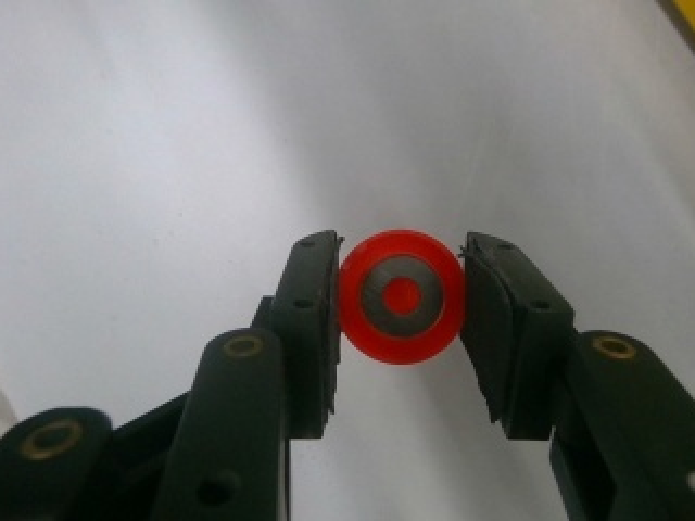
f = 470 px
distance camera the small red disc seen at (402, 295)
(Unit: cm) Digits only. 8.5
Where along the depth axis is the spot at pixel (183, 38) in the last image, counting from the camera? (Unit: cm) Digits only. 18.3
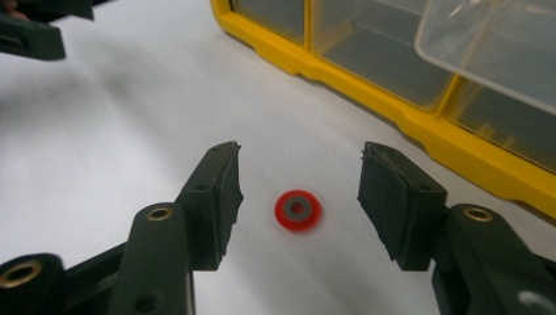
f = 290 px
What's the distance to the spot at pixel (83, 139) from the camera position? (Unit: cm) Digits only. 24.2
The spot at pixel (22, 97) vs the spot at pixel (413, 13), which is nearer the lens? spot at pixel (413, 13)
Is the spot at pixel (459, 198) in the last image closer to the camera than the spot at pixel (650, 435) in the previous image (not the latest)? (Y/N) N
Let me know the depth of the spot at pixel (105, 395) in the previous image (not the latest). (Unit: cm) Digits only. 16.8
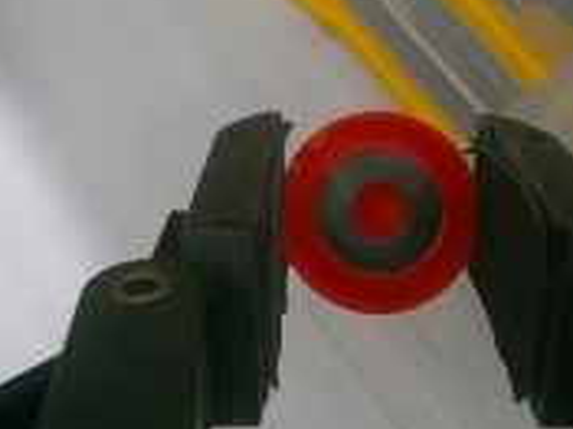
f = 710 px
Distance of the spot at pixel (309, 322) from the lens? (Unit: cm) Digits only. 31.7
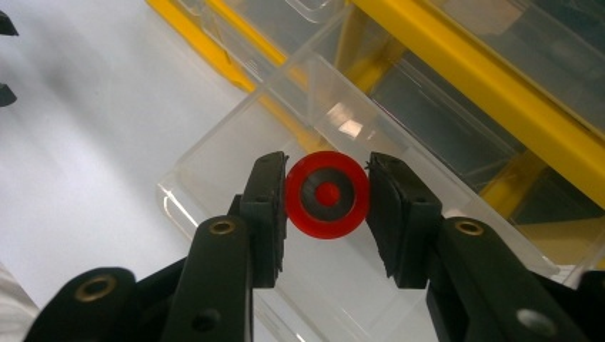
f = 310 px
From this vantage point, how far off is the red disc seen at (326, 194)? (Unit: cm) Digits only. 8.6
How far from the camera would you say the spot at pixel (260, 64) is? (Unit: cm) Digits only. 21.9
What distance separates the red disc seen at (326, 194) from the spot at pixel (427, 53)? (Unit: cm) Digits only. 6.1
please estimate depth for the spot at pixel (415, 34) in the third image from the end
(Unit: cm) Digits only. 17.4
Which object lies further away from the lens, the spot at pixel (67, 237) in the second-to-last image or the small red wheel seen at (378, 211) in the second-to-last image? spot at pixel (67, 237) in the second-to-last image
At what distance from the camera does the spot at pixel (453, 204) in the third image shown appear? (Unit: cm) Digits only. 8.6
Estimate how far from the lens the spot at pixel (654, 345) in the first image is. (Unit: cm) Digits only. 16.1
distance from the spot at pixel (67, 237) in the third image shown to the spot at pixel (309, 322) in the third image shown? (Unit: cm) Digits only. 11.5
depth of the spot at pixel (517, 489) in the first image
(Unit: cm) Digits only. 15.9
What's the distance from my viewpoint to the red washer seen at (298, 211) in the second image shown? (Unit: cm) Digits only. 18.2
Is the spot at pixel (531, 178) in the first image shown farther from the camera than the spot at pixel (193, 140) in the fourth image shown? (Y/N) N
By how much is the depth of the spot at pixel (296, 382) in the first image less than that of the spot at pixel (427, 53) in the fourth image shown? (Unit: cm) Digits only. 2.9
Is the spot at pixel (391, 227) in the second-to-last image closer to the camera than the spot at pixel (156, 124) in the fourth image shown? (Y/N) Y
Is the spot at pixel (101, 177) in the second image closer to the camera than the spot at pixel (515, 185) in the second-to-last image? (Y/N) N
